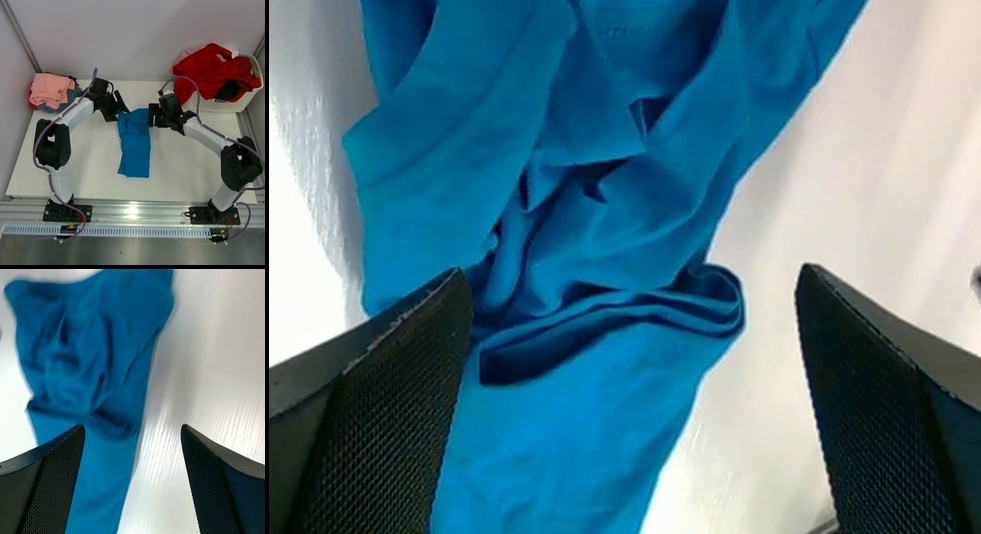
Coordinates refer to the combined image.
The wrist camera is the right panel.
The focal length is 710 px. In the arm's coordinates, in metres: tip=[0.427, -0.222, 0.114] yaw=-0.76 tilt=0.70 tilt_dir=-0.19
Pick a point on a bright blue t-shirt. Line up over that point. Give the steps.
Bright blue t-shirt: pixel (597, 97)
Spot straight below the gripper: (518, 186)
Error right in the image ≈ 0.030 m
Error up in the image ≈ 0.015 m
Image right, in the arm's axes = (cos(yaw), sin(yaw)) = (cos(-0.76), sin(-0.76)) = (0.725, -0.689)
Image up, in the arm's axes = (-sin(yaw), cos(yaw)) = (0.689, 0.725)
Move = error right × image right + error up × image up = 0.030 × (0.725, -0.689) + 0.015 × (0.689, 0.725) = (0.032, -0.010) m
New position = tip + move = (0.427, -0.222) + (0.032, -0.010) = (0.459, -0.232) m
Length of the move = √(0.032² + (-0.010)²) = 0.034 m
Already lined up (within 0.02 m)? 0.034 ≥ 0.02, so no
